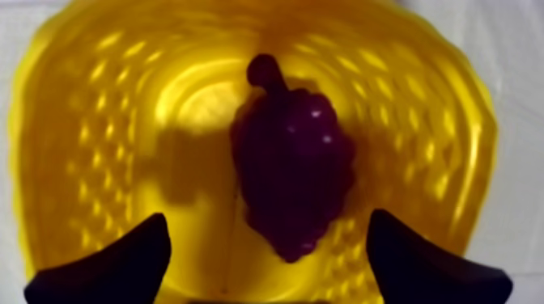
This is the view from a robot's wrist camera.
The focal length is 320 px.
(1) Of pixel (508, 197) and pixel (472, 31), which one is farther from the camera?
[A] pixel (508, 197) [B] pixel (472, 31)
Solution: A
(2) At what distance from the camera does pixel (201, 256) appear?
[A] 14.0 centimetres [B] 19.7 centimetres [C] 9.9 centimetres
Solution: B
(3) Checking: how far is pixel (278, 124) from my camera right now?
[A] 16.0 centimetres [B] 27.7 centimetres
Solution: A
